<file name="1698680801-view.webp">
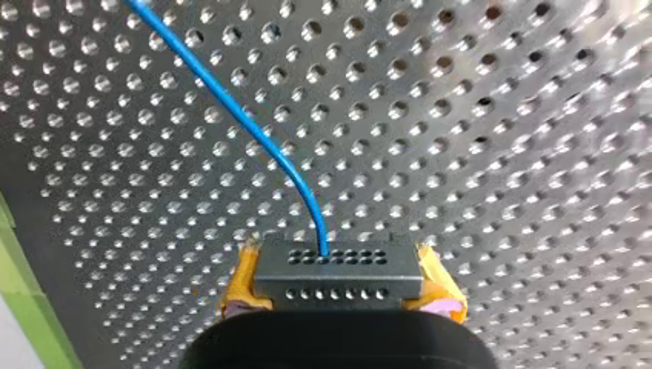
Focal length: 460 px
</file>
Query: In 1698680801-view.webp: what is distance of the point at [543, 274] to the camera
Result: approximately 26.8 centimetres
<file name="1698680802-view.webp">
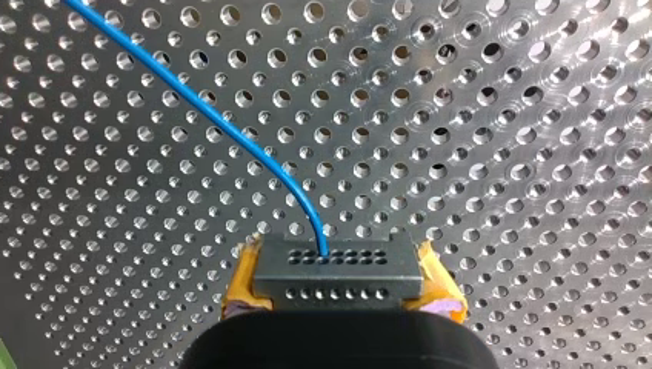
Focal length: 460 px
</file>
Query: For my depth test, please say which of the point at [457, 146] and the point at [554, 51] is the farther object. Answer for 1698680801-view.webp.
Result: the point at [457, 146]
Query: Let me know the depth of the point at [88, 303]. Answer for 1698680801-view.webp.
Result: approximately 36.1 centimetres
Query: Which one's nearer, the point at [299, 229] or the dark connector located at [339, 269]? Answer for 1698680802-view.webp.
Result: the dark connector located at [339, 269]
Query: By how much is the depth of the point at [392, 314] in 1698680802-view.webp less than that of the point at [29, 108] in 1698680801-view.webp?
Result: 19.0 centimetres
